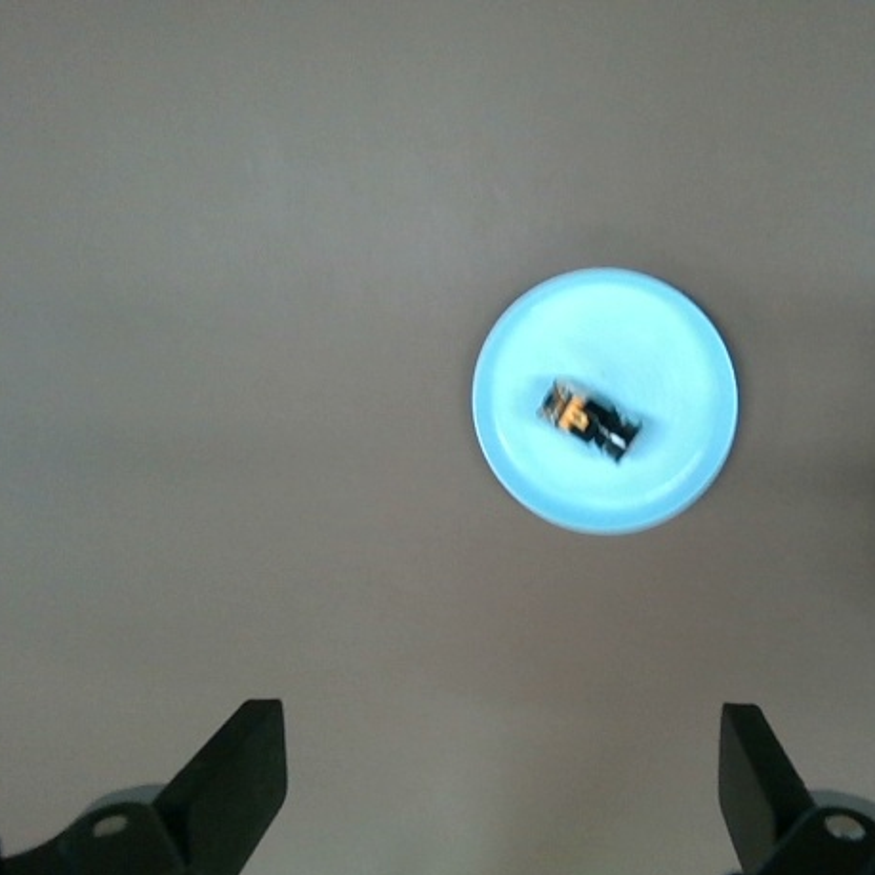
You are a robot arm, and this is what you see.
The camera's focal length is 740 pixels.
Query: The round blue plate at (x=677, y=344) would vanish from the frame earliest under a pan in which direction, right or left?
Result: left
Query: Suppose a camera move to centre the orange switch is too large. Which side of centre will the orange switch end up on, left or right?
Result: left
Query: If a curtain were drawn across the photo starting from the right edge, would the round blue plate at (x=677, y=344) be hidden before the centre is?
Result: yes
